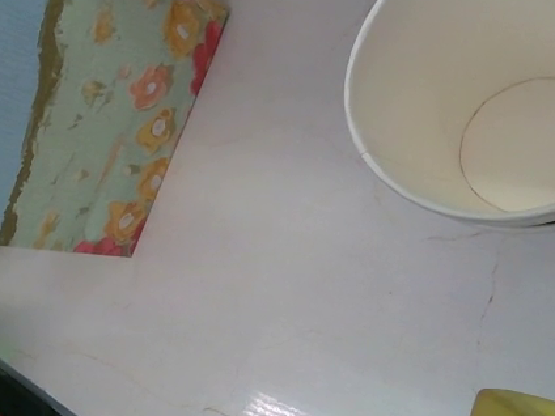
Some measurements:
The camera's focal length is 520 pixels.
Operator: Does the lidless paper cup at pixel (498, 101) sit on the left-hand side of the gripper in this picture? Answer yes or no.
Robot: no
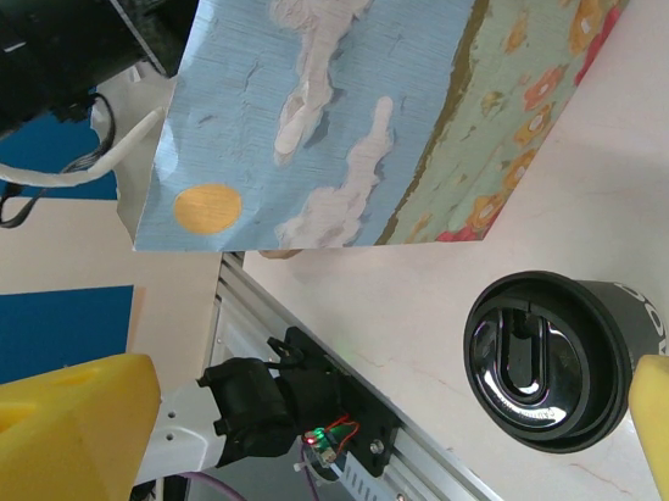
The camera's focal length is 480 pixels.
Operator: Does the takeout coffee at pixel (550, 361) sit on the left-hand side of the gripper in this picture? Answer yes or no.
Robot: no
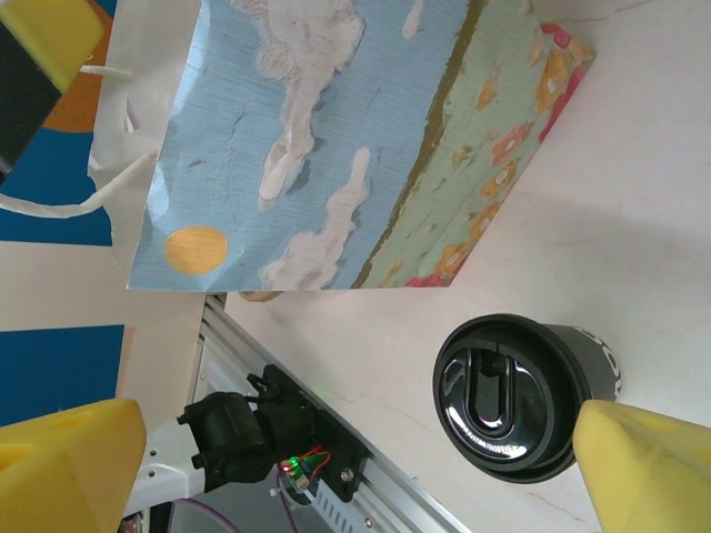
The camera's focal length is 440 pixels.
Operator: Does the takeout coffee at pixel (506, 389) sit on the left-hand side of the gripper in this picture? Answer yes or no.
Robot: no
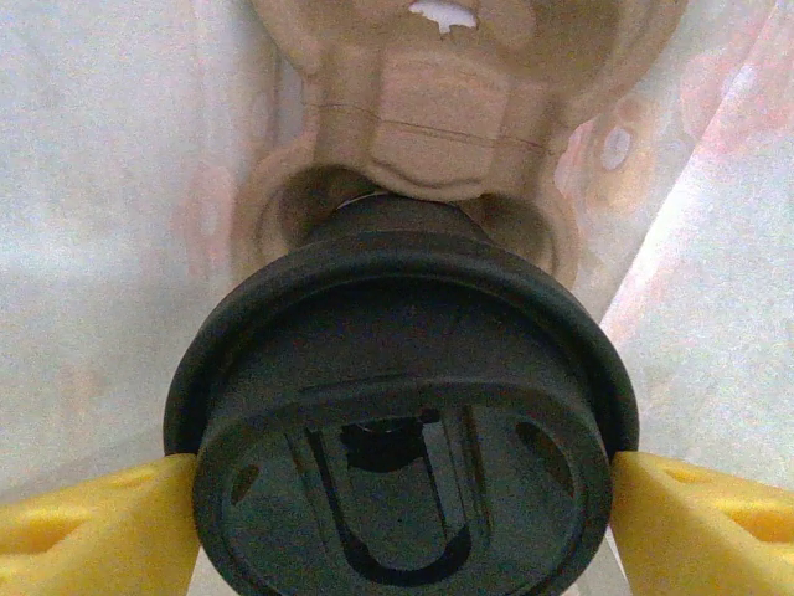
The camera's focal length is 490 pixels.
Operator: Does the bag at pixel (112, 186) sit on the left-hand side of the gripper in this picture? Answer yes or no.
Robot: yes
